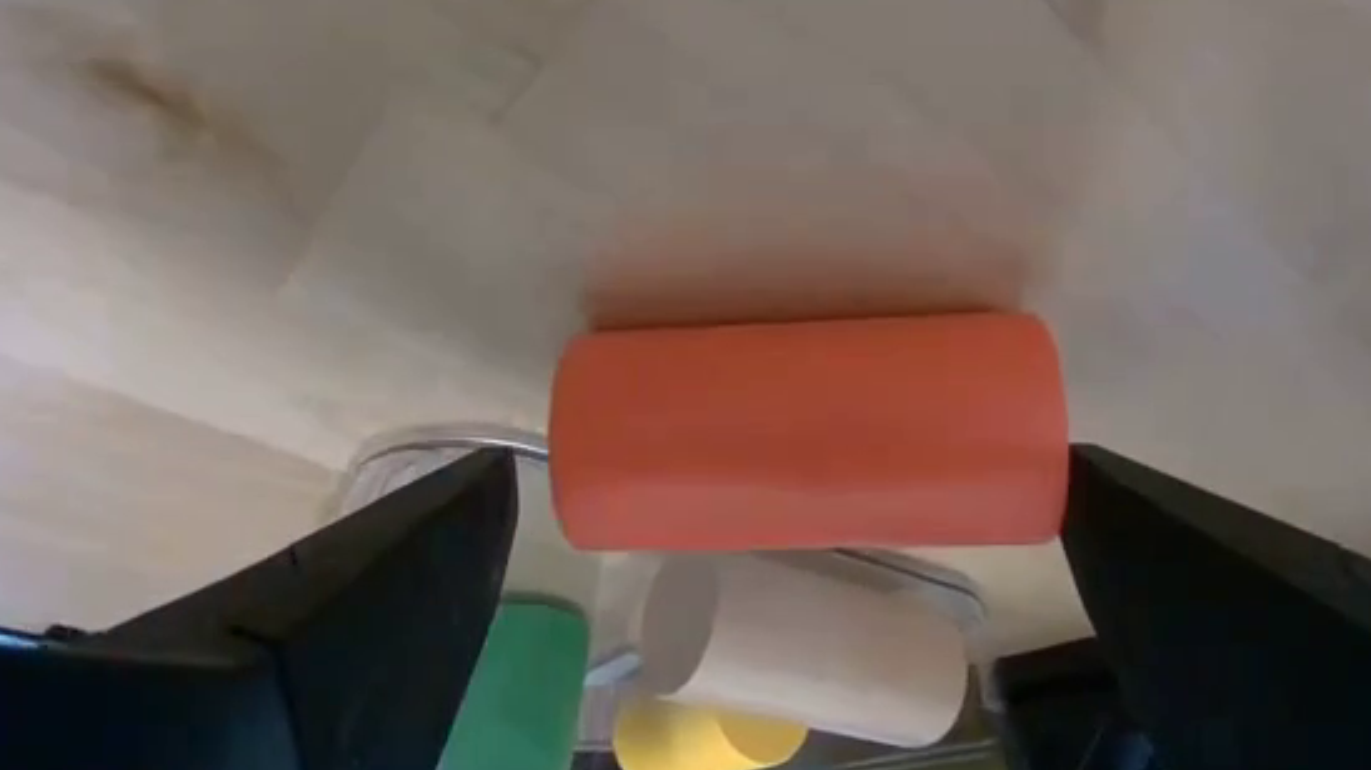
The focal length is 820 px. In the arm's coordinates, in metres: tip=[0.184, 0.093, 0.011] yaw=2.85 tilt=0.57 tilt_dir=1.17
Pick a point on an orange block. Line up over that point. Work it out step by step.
Orange block: pixel (844, 433)
Going straight down, the gripper lands at: (794, 478)
Offset right in the image ≈ 0.004 m
Offset up in the image ≈ 0.017 m
Image right, in the arm's axes = (cos(yaw), sin(yaw)) = (cos(2.85), sin(2.85)) = (-0.958, 0.287)
Image up, in the arm's axes = (-sin(yaw), cos(yaw)) = (-0.287, -0.958)
Move = offset right × image right + offset up × image up = 0.004 × (-0.958, 0.287) + 0.017 × (-0.287, -0.958) = (-0.009, -0.015) m
New position = tip + move = (0.184, 0.093) + (-0.009, -0.015) = (0.175, 0.078) m
Length of the move = √((-0.009)² + (-0.015)²) = 0.017 m
Lined up to begin with (within 0.02 m)? 0.017 < 0.02, so yes
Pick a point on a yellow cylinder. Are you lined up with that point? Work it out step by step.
Yellow cylinder: pixel (749, 746)
Going straight down, the gripper lands at: (794, 478)
Offset right in the image ≈ -0.002 m
Offset up in the image ≈ -0.102 m
Image right, in the arm's axes = (cos(yaw), sin(yaw)) = (cos(2.85), sin(2.85)) = (-0.958, 0.287)
Image up, in the arm's axes = (-sin(yaw), cos(yaw)) = (-0.287, -0.958)
Move = offset right × image right + offset up × image up = -0.002 × (-0.958, 0.287) + (-0.102) × (-0.287, -0.958) = (0.031, 0.097) m
New position = tip + move = (0.184, 0.093) + (0.031, 0.097) = (0.215, 0.190) m
Length of the move = √(0.031² + 0.097²) = 0.102 m
Lined up (within 0.02 m)? 0.102 ≥ 0.02, so no
